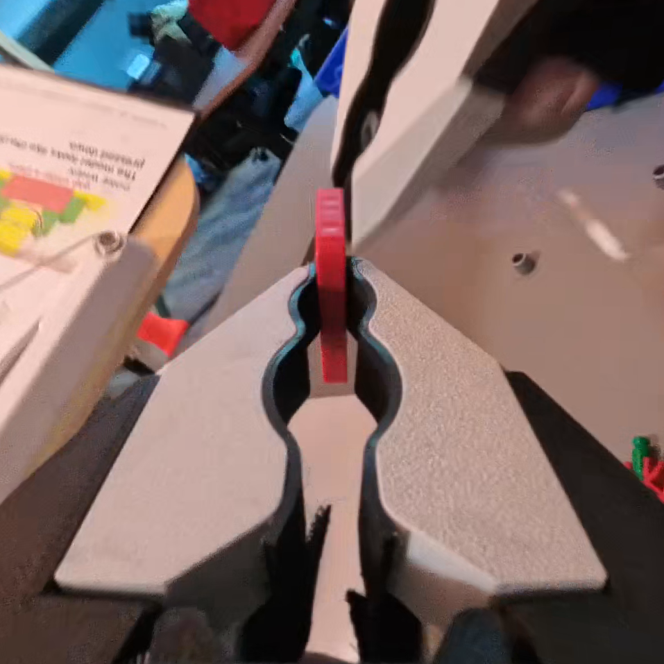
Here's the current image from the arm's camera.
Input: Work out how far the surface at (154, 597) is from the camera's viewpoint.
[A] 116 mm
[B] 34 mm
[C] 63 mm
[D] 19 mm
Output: [C] 63 mm
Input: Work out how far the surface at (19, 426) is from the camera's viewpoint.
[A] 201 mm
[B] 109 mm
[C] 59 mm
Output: [A] 201 mm
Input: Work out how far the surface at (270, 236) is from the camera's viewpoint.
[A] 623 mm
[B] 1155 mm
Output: [A] 623 mm
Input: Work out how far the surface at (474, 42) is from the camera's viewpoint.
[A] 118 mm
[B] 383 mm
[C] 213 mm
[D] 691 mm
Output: [A] 118 mm
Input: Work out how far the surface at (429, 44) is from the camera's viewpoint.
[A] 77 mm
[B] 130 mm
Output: [B] 130 mm
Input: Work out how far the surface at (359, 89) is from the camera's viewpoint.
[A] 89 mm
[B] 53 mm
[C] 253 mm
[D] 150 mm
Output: [D] 150 mm
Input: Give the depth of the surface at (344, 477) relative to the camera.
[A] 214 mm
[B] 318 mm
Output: [B] 318 mm
